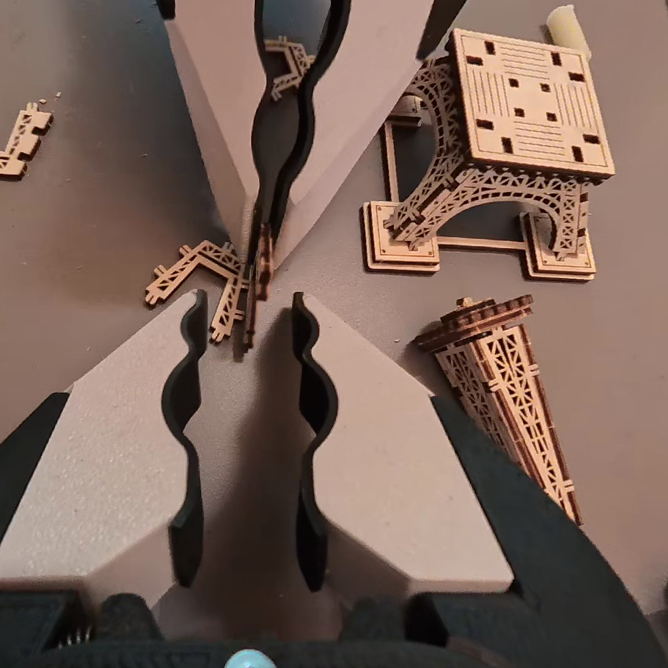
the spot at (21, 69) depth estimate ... 0.154 m.
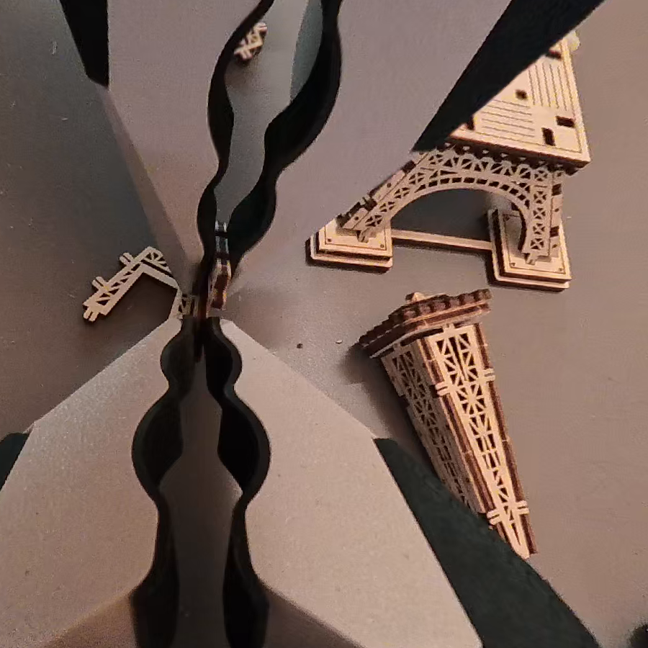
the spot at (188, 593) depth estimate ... 0.130 m.
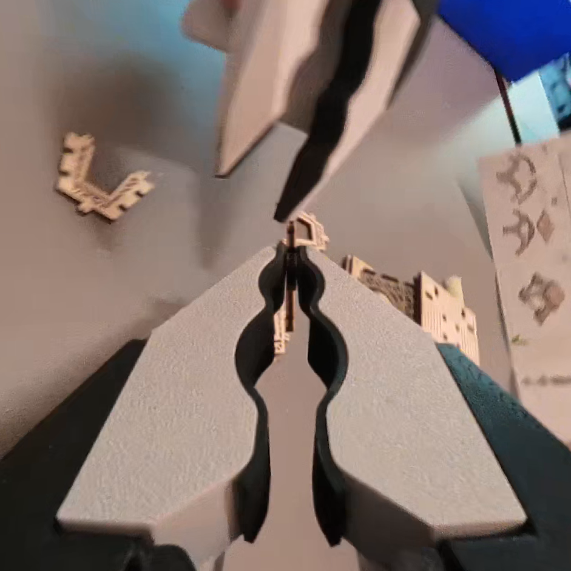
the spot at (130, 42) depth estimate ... 0.228 m.
